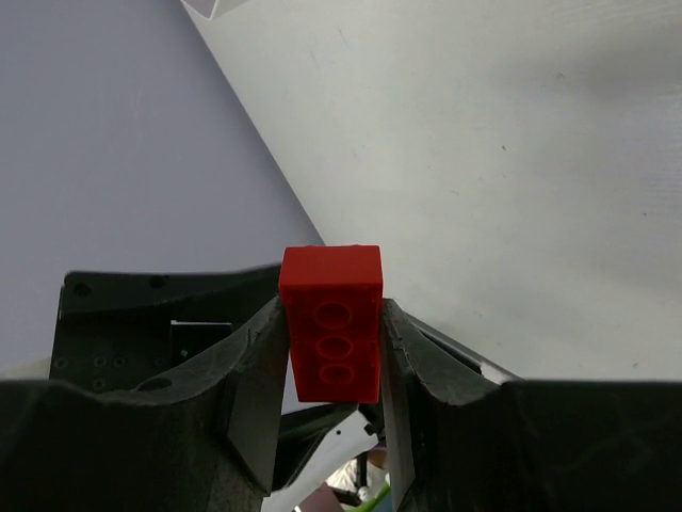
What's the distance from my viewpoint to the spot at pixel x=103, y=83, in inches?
It's about 24.0 inches away.
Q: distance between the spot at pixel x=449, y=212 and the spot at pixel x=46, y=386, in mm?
~350 millimeters
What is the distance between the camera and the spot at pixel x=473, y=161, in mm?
The camera is 296 millimeters from the spot at pixel x=473, y=161.
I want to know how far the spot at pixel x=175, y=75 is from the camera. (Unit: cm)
Roughly 64.9 centimeters.
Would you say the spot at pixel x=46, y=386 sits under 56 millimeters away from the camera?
Yes
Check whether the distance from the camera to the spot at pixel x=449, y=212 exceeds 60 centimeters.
No
